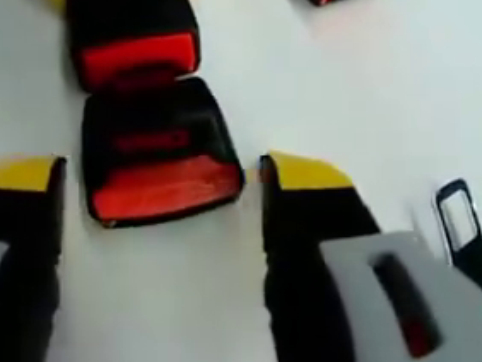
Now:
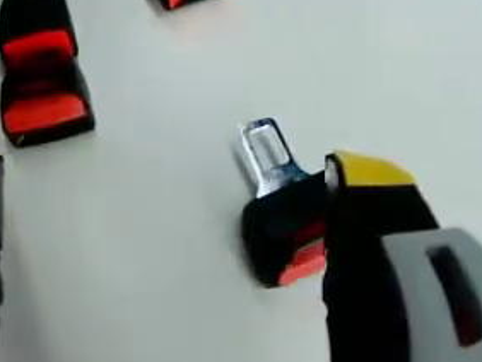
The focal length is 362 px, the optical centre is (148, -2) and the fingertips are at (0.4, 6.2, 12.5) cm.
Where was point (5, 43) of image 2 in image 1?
[86, 47]
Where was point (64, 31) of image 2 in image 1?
[186, 35]
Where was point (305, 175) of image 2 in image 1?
out of view
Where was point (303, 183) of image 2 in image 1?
out of view
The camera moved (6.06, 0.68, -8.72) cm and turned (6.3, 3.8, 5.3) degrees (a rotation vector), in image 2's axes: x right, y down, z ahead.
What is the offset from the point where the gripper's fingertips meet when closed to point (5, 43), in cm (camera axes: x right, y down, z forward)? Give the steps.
Same point in image 1: (86, 47)
Lens distortion: too large to triangulate
Depth by eye ≈ 20.9 cm
Right of the camera ≈ -8.8 cm
Down from the camera ≈ 2.8 cm
Offset = (right, down, depth) − fingertips = (-8.8, 2.8, 20.9) − (0.4, 6.2, 12.5) = (-9.2, -3.4, 8.4) cm
Between the fingers? no
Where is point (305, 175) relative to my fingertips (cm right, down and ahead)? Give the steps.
Same point in image 1: out of view, so can't triangulate
Depth by eye ≈ 14.9 cm
Right of the camera ≈ 7.6 cm
Down from the camera ≈ 8.6 cm
Offset = (right, down, depth) − fingertips = (7.6, 8.6, 14.9) − (0.4, 6.2, 12.5) = (7.2, 2.4, 2.4) cm
Between the fingers? no
